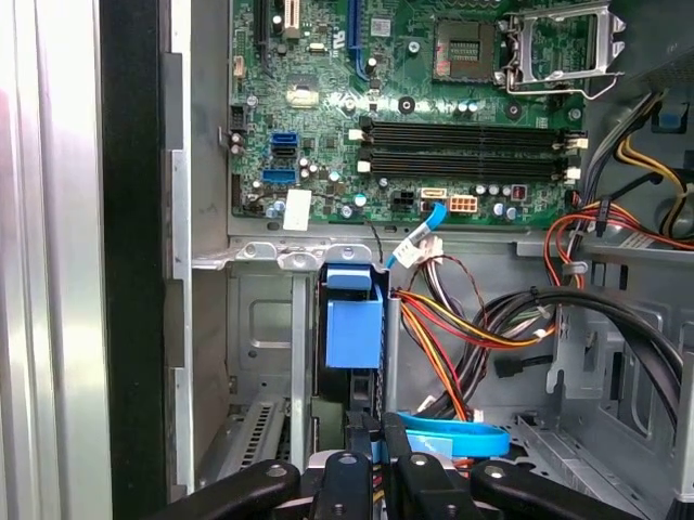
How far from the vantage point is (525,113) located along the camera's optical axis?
0.297 meters

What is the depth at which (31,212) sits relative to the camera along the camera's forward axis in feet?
1.015

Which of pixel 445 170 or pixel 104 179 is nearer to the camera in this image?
pixel 104 179

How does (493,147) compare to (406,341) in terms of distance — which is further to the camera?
(406,341)

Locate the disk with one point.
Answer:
(355, 325)

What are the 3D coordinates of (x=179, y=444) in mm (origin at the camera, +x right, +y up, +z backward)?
(-61, -65, -155)

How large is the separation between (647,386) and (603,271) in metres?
0.088

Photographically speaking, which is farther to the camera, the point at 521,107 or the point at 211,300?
the point at 521,107

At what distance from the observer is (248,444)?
9.81 inches

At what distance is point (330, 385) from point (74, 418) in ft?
0.869

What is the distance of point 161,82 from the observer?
0.458 feet

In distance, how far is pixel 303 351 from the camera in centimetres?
16.7

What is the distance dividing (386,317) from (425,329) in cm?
9.1

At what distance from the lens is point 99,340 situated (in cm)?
32.0

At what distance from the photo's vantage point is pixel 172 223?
148 millimetres

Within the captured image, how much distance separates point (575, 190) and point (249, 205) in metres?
0.225

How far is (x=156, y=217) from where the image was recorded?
142mm

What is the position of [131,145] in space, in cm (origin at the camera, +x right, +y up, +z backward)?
(-7.0, 3.9, -13.9)
